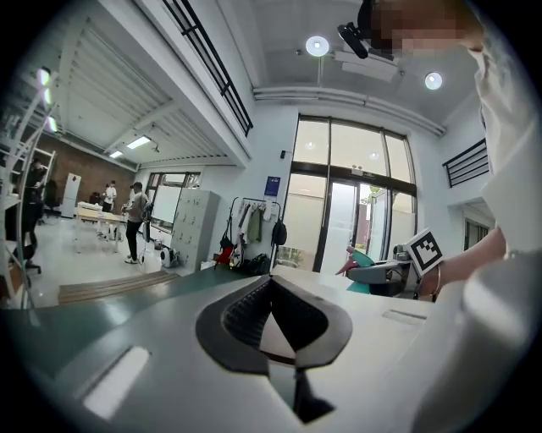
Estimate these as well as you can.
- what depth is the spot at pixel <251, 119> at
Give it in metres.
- 3.05 m
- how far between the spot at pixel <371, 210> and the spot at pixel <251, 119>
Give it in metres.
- 4.06 m
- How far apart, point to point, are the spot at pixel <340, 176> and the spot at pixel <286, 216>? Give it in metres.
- 1.59 m
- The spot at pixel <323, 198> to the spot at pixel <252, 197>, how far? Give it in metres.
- 1.59 m
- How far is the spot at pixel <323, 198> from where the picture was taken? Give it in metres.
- 2.80 m
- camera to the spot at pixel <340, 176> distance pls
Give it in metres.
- 2.71 m
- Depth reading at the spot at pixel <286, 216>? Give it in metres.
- 2.90 m
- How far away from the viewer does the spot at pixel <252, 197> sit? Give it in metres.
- 2.77 m
